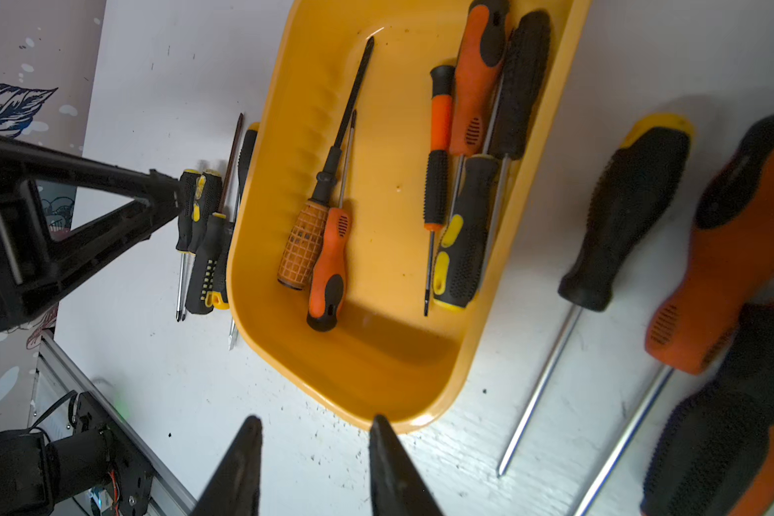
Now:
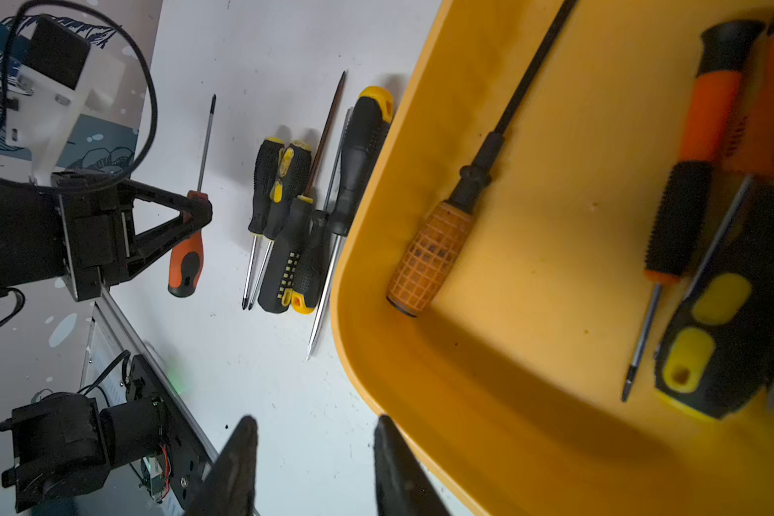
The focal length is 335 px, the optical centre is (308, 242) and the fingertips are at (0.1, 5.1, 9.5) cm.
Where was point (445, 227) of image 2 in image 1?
[308, 217]
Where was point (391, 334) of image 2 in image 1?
[283, 307]
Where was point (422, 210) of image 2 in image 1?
[296, 209]
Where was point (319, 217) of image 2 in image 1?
[229, 227]
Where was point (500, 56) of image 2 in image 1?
[334, 96]
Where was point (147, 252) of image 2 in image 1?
[87, 257]
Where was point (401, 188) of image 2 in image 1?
[276, 192]
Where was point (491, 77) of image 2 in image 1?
[330, 110]
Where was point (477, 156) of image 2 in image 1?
[325, 164]
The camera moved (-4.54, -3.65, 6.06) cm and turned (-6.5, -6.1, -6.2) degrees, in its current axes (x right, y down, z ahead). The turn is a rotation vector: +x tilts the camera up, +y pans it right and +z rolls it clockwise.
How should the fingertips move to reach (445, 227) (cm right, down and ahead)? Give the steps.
Match in image 1: (308, 217)
Lens distortion: small
Corrected for the turn = (308, 217) rotated by (6.5, 6.1, 6.2) degrees = (349, 180)
Shift in x = 349 − 445 = -96 px
Pixels from centre = 349 − 308 = 41 px
Depth = (focal length × move right − pixels from centre × move ahead) / shift = (335 × (-4.54) − 41 × 6.06) / (-96) = (-1520.9 − 248.46) / (-96) = -1769.36 / (-96) = 18.4 cm
Right of the camera = (x − centre x) × depth / focal length = (445 − 308) × 18.4 / 335 = 7.5 cm
Down from the camera = (y − centre y) × depth / focal length = (227 − 242) × 18.4 / 335 = -0.8 cm
From the fingertips = (right, down, depth) − fingertips = (7.5, -0.8, 18.4) − (0.1, 5.1, 9.5) = (7.4, -5.9, 8.9) cm
Between the fingers? no
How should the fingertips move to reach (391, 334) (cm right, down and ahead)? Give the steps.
Match in image 1: (283, 307)
Lens distortion: small
Corrected for the turn = (283, 307) rotated by (6.5, 6.1, 6.2) degrees = (314, 267)
Shift in x = 314 − 391 = -77 px
Pixels from centre = 314 − 308 = 6 px
Depth = (focal length × move right − pixels from centre × move ahead) / shift = (335 × (-4.54) − 6 × 6.06) / (-77) = (-1520.9 − 36.36) / (-77) = -1557.26 / (-77) = 20.2 cm
Right of the camera ≈ 5.1 cm
Down from the camera ≈ 5.2 cm
From the fingertips = (right, down, depth) − fingertips = (5.1, 5.2, 20.2) − (0.1, 5.1, 9.5) = (5.0, 0.1, 10.7) cm
Between the fingers? no
